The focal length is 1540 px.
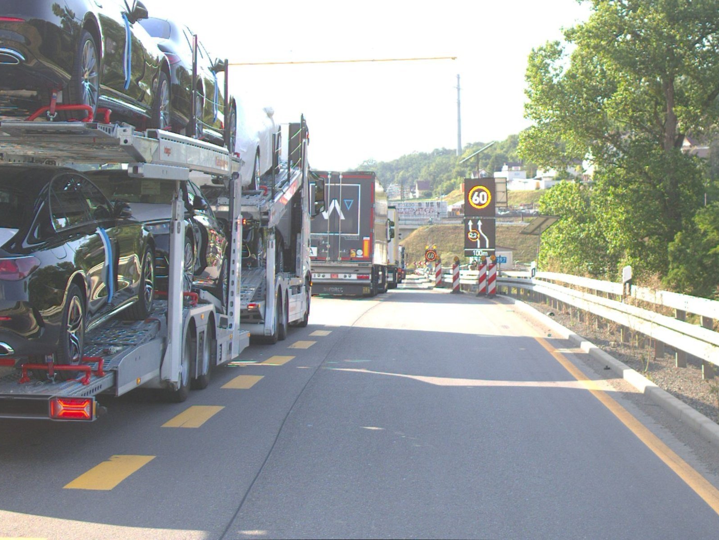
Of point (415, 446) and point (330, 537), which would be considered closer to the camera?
point (330, 537)

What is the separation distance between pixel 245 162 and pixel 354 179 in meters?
30.5

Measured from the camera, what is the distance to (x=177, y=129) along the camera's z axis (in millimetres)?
12981

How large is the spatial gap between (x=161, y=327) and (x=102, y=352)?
133cm

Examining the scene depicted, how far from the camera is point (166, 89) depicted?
13643mm

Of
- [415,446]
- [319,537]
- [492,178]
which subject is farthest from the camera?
[492,178]

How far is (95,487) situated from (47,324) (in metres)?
1.11

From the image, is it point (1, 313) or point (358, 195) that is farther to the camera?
point (358, 195)

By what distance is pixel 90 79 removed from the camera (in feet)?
35.6

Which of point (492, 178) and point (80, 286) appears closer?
point (80, 286)

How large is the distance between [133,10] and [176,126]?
1797 millimetres

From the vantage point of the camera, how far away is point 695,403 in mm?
14304

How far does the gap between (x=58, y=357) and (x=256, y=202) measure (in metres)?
11.0

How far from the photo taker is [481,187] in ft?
220

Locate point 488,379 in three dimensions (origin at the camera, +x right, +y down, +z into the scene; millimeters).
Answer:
(1482, 1241, 17698)

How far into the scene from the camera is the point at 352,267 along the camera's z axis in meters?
49.5

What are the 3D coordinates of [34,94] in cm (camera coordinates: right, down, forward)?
(-225, -120, 1064)

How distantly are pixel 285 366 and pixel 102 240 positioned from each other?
7.56 metres

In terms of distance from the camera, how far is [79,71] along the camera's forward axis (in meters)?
10.2

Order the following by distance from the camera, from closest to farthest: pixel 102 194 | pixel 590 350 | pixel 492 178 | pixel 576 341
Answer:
pixel 102 194 < pixel 590 350 < pixel 576 341 < pixel 492 178

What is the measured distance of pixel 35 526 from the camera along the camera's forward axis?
26.5 ft

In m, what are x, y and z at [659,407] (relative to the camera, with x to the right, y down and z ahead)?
(2.87, 1.30, 14.76)

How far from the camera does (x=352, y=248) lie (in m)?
49.2
